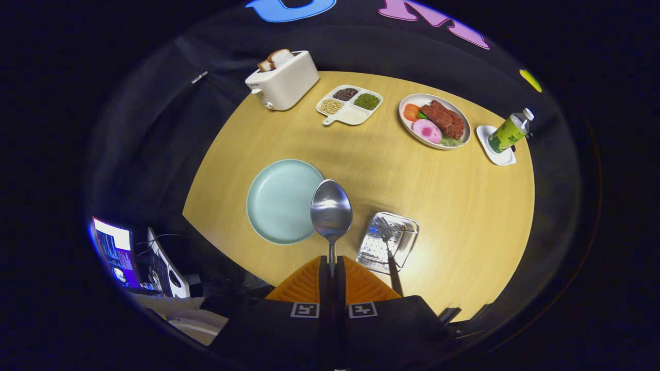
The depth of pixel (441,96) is 389 mm.
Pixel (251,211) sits 363 mm from the camera.
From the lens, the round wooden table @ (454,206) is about 292 mm away.
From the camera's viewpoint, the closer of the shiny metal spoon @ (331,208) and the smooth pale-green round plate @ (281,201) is the shiny metal spoon.
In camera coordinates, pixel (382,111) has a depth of 405 mm.
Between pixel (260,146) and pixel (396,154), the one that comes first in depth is pixel (396,154).
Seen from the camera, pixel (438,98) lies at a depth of 345 mm.
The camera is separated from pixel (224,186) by 428 mm.
